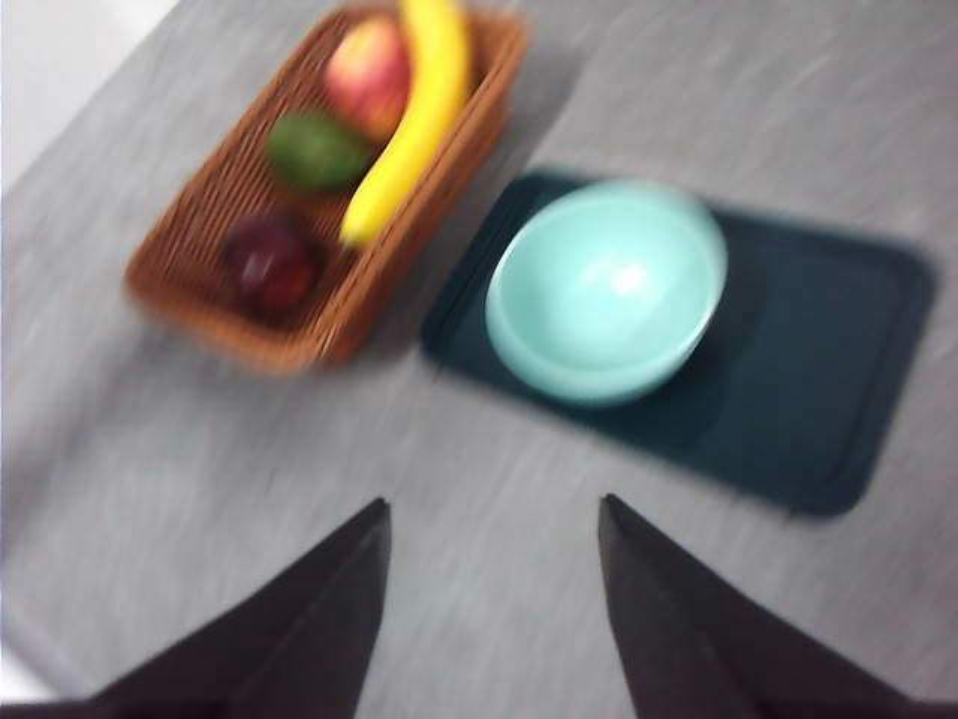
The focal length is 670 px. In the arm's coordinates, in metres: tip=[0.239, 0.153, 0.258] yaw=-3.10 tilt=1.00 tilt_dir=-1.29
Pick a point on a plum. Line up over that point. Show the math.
Plum: at (274, 258)
Going straight down, the gripper lands at: (668, 694)
Gap right in the image ≈ -0.208 m
Gap up in the image ≈ 0.254 m
Image right, in the arm's axes = (cos(yaw), sin(yaw)) = (cos(-3.10), sin(-3.10)) = (-0.999, -0.042)
Image up, in the arm's axes = (-sin(yaw), cos(yaw)) = (0.042, -0.999)
Move = gap right · image right + gap up · image up = -0.208 · (-0.999, -0.042) + 0.254 · (0.042, -0.999) = (0.218, -0.245) m
Target = tip + move = (0.239, 0.153) + (0.218, -0.245) = (0.457, -0.092) m
Distance to move = √(0.218² + (-0.245)²) = 0.328 m
Lined up before moving (within 0.02 m)? 0.328 ≥ 0.02, so no
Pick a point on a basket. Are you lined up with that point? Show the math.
Basket: at (193, 306)
Going straight down, the gripper lands at: (668, 694)
Gap right in the image ≈ -0.271 m
Gap up in the image ≈ 0.235 m
Image right, in the arm's axes = (cos(yaw), sin(yaw)) = (cos(-3.10), sin(-3.10)) = (-0.999, -0.042)
Image up, in the arm's axes = (-sin(yaw), cos(yaw)) = (0.042, -0.999)
Move = gap right · image right + gap up · image up = -0.271 · (-0.999, -0.042) + 0.235 · (0.042, -0.999) = (0.281, -0.223) m
Target = tip + move = (0.239, 0.153) + (0.281, -0.223) = (0.520, -0.070) m
Distance to move = √(0.281² + (-0.223)²) = 0.359 m
Lined up (within 0.02 m)? 0.359 ≥ 0.02, so no
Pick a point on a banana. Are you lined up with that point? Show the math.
Banana: at (407, 126)
Going straight down, the gripper lands at: (668, 694)
Gap right in the image ≈ -0.117 m
Gap up in the image ≈ 0.343 m
Image right, in the arm's axes = (cos(yaw), sin(yaw)) = (cos(-3.10), sin(-3.10)) = (-0.999, -0.042)
Image up, in the arm's axes = (-sin(yaw), cos(yaw)) = (0.042, -0.999)
Move = gap right · image right + gap up · image up = -0.117 · (-0.999, -0.042) + 0.343 · (0.042, -0.999) = (0.131, -0.338) m
Target = tip + move = (0.239, 0.153) + (0.131, -0.338) = (0.370, -0.185) m
Distance to move = √(0.131² + (-0.338)²) = 0.362 m
Lined up (within 0.02 m)? 0.362 ≥ 0.02, so no
